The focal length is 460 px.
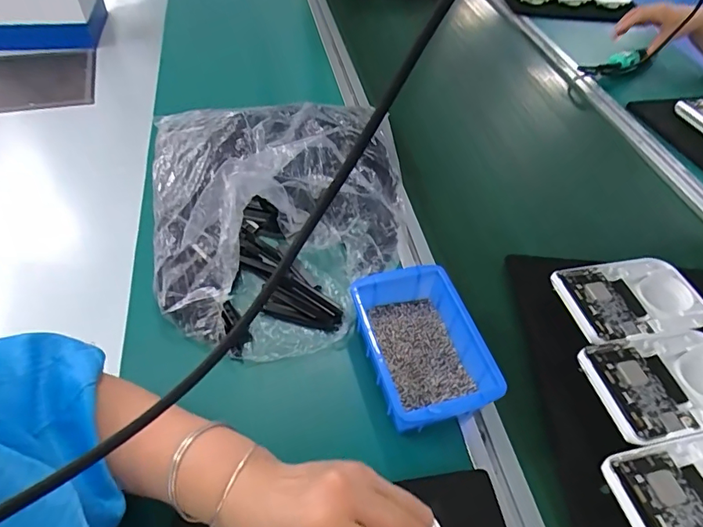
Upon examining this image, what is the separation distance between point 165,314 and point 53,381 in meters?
0.137

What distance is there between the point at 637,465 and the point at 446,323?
19.6 cm

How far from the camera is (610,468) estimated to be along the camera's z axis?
37.1cm

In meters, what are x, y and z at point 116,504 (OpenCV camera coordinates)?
(-0.150, 0.154, 0.292)

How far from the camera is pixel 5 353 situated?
0.298m

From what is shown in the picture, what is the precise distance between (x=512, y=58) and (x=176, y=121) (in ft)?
2.526

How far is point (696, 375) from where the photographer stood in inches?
17.41

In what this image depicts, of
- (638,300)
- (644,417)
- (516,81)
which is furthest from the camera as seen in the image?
(516,81)

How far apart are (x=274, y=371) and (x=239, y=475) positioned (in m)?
0.158

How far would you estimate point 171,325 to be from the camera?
0.450m

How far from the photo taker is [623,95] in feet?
2.880

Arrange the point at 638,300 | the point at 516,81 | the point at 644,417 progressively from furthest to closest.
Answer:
1. the point at 516,81
2. the point at 638,300
3. the point at 644,417

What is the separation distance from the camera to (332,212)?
498mm

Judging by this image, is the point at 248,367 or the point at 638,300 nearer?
the point at 248,367

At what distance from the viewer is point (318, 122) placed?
579 millimetres

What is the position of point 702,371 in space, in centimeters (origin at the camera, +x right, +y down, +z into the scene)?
(34.0, 10.5, 44.4)

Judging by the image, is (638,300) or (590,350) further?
(638,300)

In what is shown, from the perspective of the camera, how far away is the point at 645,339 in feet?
1.528

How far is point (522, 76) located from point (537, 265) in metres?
0.661

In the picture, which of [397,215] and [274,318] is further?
[397,215]

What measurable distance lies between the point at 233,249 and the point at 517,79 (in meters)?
0.844

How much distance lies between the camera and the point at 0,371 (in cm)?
28.1

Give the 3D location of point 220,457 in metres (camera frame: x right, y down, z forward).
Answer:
(-0.083, 0.123, 0.291)
